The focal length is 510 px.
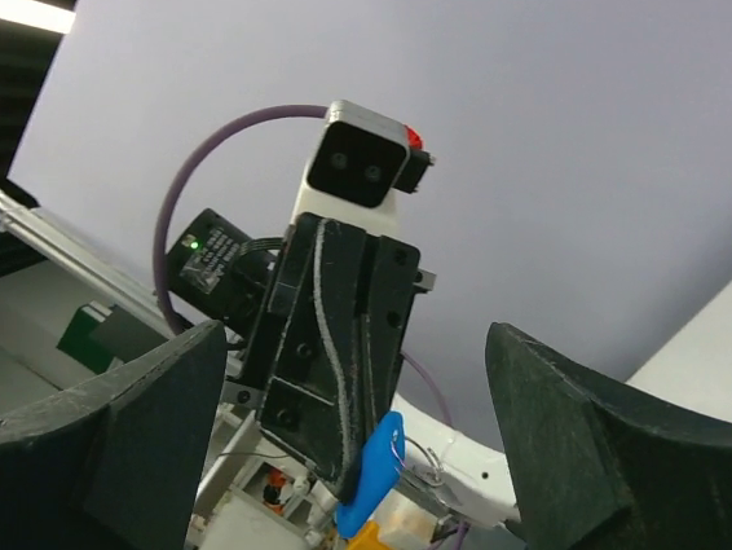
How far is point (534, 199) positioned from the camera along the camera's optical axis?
0.68 m

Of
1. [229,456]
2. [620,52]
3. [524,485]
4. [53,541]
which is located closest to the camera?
[53,541]

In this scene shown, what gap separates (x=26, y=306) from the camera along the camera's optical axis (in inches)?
130.67

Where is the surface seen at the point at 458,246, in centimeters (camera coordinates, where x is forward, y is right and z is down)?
(71.6, 13.0, -4.0)

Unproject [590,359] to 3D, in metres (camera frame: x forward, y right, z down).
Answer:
(0.745, 0.329, 0.123)

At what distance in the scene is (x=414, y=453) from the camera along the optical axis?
53.1 cm

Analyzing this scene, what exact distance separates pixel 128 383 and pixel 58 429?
2.4 centimetres

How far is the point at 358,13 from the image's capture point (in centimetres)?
63.7

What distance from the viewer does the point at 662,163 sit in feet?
2.13

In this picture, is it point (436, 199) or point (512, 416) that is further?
point (436, 199)

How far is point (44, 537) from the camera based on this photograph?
0.07 metres

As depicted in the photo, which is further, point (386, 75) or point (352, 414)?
point (386, 75)

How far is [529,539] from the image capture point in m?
0.11

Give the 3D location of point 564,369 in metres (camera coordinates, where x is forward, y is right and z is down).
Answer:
(0.104, 0.041, 0.019)

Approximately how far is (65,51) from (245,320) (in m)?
0.62

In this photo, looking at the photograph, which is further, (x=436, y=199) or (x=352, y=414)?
(x=436, y=199)

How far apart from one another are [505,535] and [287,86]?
0.69 meters

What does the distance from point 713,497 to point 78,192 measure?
34.10 inches

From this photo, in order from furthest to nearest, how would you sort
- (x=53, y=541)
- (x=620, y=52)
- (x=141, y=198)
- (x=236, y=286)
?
(x=141, y=198) → (x=620, y=52) → (x=236, y=286) → (x=53, y=541)

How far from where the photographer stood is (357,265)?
9.04 inches

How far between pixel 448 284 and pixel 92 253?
1.796 ft

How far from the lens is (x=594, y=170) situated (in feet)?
2.17

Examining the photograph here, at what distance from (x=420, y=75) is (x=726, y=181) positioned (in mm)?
415
